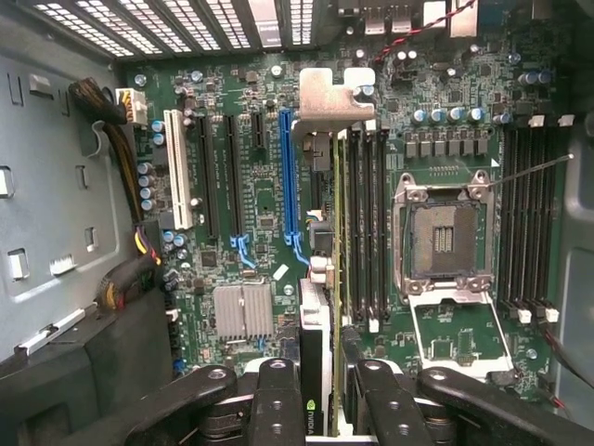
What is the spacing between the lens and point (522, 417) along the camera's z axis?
83 mm

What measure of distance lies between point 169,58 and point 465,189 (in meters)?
0.240

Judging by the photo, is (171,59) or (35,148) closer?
(35,148)

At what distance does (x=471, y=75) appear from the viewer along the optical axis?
0.263 metres

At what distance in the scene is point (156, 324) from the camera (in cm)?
25.6

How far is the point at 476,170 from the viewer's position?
0.273 meters

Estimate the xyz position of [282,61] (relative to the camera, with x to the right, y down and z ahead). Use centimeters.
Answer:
(-1.0, -12.0, 26.4)

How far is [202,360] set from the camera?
303 mm

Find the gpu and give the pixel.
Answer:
(316,325)

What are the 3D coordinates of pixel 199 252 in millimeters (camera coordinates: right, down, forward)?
(-76, 19, 288)

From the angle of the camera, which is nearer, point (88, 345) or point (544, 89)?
point (88, 345)

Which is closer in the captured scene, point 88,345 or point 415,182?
point 88,345

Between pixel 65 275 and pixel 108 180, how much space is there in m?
0.077

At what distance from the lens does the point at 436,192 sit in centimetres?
27.5

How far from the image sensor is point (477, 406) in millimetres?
88

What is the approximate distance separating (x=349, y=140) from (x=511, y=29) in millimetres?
139

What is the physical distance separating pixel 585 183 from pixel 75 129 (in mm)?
346

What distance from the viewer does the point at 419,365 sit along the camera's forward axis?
0.300m
